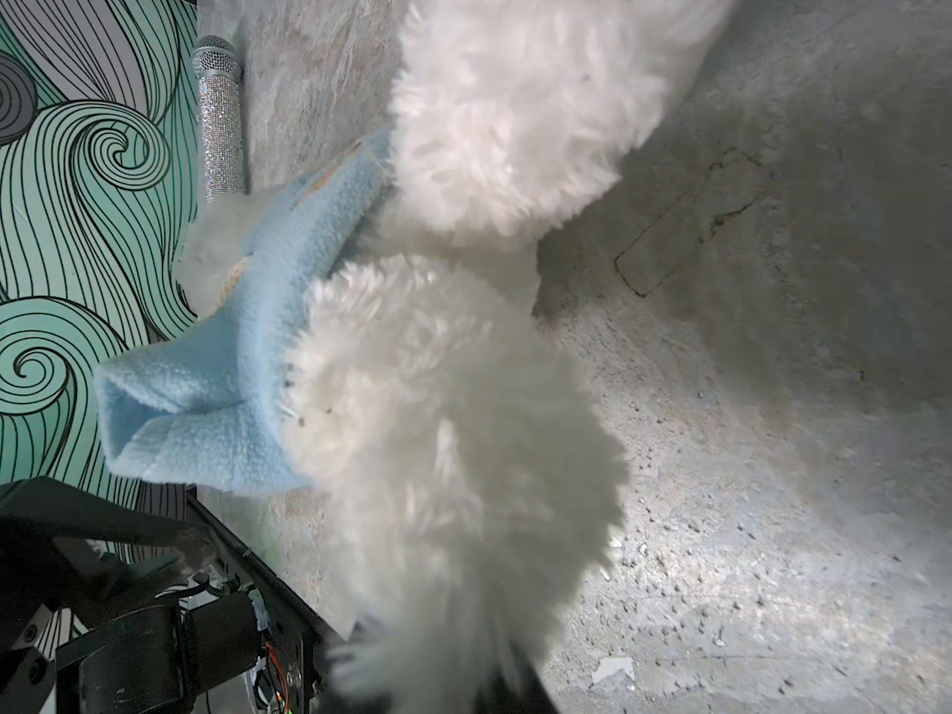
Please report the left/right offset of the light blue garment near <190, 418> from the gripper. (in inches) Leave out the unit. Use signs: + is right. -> -2.8
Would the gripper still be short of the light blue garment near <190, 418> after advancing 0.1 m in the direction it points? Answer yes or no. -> no
